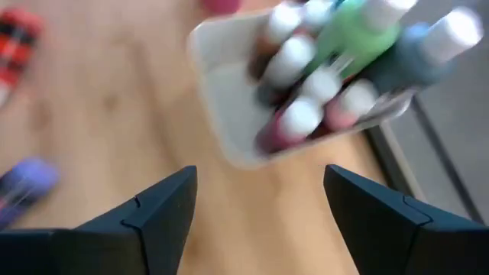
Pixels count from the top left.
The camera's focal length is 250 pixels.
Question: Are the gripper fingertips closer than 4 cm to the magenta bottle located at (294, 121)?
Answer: No.

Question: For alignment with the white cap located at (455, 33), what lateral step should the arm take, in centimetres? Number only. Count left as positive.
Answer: -12.9

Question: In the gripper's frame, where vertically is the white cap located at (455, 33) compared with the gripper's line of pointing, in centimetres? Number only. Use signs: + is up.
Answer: 6.2

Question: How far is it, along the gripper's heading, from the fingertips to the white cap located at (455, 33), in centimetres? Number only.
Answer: 7.9

